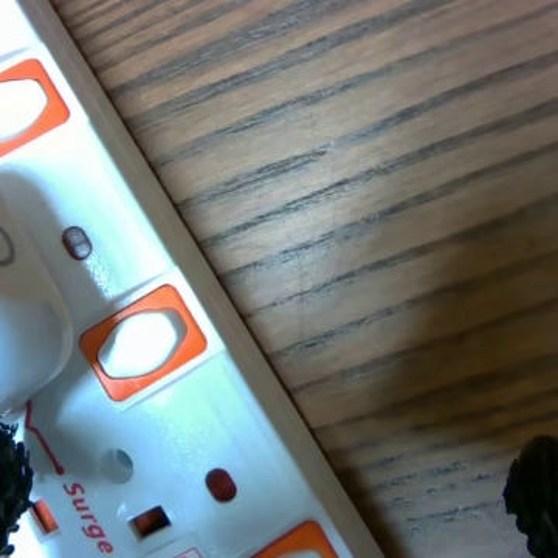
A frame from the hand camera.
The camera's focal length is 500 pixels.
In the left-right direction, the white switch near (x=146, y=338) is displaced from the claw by 26 mm to the left.
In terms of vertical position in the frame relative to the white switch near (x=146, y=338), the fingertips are further down.
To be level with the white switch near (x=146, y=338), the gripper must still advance 12 mm.
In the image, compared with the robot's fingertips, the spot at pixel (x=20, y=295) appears higher.
